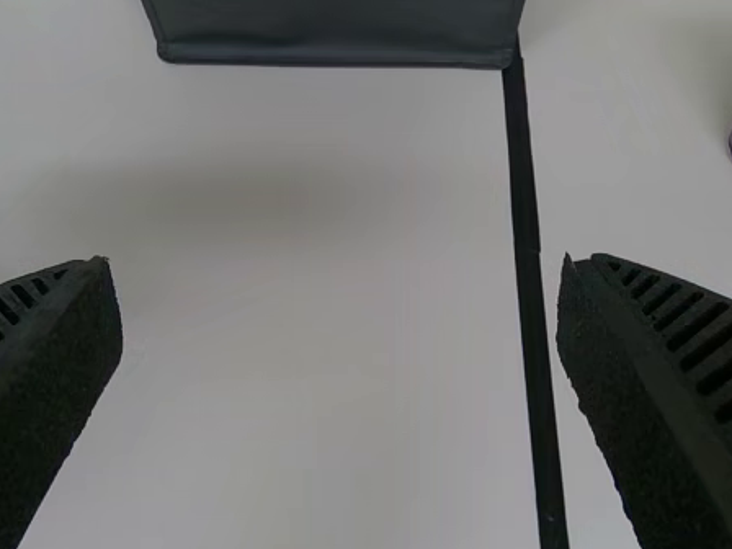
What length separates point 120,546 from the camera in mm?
405

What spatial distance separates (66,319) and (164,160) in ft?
1.415

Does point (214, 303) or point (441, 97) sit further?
point (441, 97)

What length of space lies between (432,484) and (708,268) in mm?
255

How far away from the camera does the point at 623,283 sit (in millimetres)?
103

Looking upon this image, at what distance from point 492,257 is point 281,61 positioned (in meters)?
0.238

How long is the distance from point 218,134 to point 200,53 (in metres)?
0.075

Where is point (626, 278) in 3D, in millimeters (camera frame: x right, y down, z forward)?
(43, 1, 104)

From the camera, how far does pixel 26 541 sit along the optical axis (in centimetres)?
40.6

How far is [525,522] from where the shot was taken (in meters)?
0.406

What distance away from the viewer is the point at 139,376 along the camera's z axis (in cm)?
44.2

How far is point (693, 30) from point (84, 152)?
1.727ft

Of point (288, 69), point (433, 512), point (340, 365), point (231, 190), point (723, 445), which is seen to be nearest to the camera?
point (723, 445)

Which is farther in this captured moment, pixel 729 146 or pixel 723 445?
pixel 729 146

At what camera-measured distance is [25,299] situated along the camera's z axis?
3.89 inches

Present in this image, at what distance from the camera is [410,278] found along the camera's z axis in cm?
46.3

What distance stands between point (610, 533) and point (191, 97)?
0.441 m

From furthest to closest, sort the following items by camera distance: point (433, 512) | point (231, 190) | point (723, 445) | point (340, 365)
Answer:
point (231, 190), point (340, 365), point (433, 512), point (723, 445)

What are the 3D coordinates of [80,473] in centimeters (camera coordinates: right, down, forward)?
(-18.1, 12.6, 42.0)

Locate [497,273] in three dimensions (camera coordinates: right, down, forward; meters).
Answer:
(0.095, -0.001, 0.464)

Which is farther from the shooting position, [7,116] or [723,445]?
[7,116]

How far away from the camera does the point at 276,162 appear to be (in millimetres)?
499

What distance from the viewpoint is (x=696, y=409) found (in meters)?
0.076
